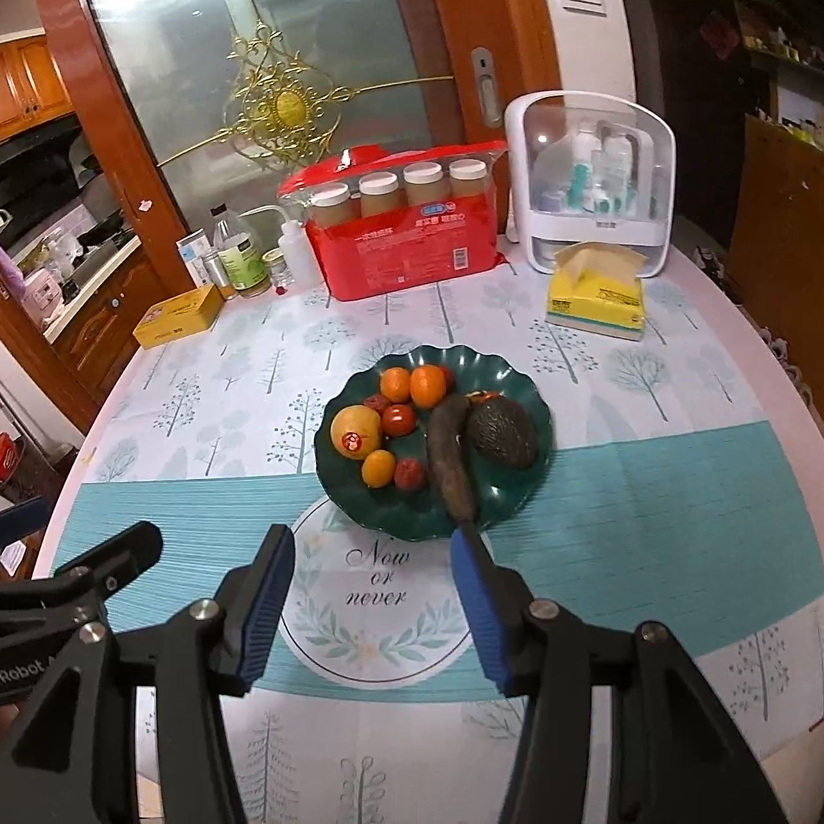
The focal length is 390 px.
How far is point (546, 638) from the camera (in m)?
0.069
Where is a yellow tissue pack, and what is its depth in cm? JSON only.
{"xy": [596, 298], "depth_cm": 41.9}
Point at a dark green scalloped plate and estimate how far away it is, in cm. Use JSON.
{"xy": [525, 497], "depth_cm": 31.9}
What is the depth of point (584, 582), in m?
0.281
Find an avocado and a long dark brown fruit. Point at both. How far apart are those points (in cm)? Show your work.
Avocado: pixel (503, 433), depth ≈ 33.6 cm
Long dark brown fruit: pixel (451, 462), depth ≈ 34.5 cm
Gap in the image plane ≈ 5.2 cm
Depth gap = 34.5 − 33.6 = 0.9 cm
Distance = √(gap in the image plane² + depth gap²) = √(5.2² + 0.9²) = 5.3 cm
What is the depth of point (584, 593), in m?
0.276
